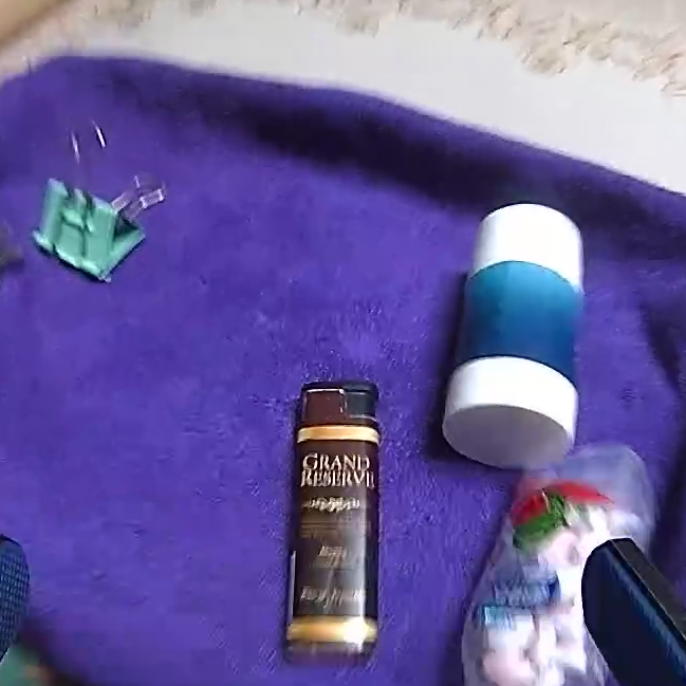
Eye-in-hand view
**Question:** Suppose the image were accidentally flipped horizontally. Would the teal binder clip then show up to the right or left of the brown lighter?
**Answer:** Right.

**Question:** Would panning the wrist camera slightly left bring the teal binder clip nearer the image centre?
**Answer:** Yes.

**Question:** Suppose the image is a map with north at the bottom. Is the brown lighter north of the teal binder clip?
**Answer:** Yes.

**Question:** Sweeping a vertical line from the image's left edge toward its right, would it reach the brown lighter before the white-and-blue cylinder near (516, 335)?
**Answer:** Yes.

